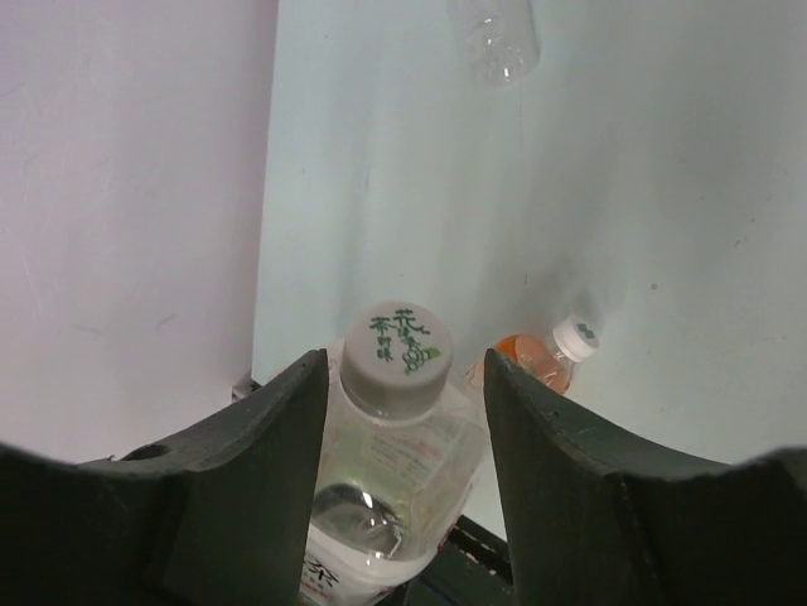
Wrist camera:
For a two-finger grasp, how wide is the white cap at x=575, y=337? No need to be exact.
About 3 centimetres.

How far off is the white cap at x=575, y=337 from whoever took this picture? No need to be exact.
Estimated at 35 centimetres.

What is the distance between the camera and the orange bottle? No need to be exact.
Close to 37 centimetres.

